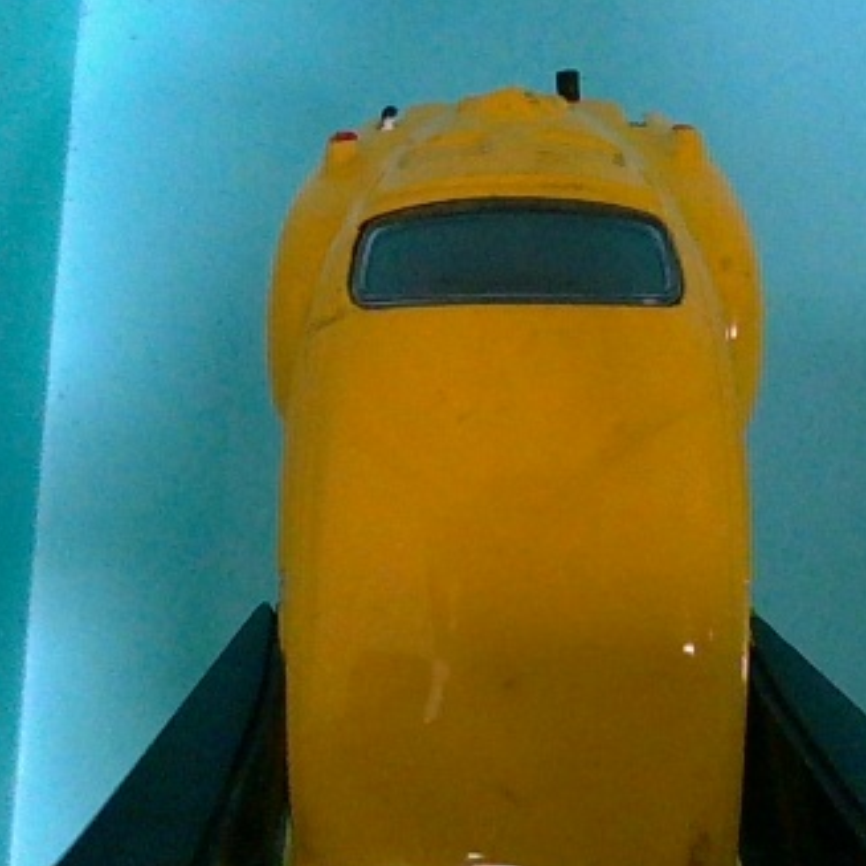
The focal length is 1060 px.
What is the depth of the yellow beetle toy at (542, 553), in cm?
7.9
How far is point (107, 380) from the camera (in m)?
0.158
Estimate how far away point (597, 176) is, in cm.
8.7
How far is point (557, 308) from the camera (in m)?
0.080
